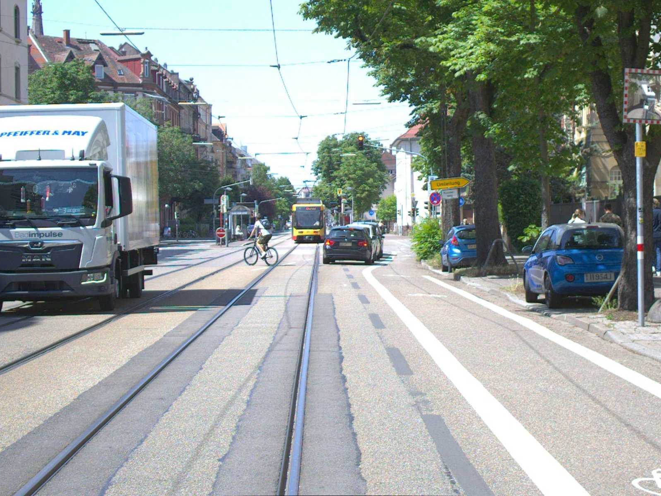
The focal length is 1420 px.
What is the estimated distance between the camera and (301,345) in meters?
16.5

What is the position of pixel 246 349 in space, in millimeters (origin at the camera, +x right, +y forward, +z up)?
(-960, 16233, -1158)

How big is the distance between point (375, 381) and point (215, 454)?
14.1 feet

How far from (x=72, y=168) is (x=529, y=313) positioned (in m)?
7.96

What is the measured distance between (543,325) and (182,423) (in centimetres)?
1049

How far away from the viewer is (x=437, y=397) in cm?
1202

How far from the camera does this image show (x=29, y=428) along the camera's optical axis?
1023cm

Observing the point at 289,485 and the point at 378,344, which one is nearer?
the point at 289,485

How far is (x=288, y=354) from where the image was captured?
1549 cm

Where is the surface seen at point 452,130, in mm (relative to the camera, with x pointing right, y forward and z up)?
(4991, 58100, 4782)

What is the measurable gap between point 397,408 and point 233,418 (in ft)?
4.50

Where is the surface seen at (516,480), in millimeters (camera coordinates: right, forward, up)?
(1089, 8284, -1348)

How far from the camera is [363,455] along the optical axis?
29.3 feet

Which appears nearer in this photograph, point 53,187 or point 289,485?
point 289,485

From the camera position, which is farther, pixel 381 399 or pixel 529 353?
pixel 529 353

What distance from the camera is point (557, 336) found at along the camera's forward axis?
60.9 feet

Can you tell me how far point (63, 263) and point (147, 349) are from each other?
7767 mm

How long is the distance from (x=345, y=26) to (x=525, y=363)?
2995 centimetres

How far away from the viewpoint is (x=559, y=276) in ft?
80.4

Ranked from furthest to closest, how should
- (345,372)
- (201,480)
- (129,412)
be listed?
1. (345,372)
2. (129,412)
3. (201,480)

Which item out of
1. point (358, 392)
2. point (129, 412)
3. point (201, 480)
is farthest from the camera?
point (358, 392)

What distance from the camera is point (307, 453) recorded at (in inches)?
353

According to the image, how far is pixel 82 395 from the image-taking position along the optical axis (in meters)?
12.1
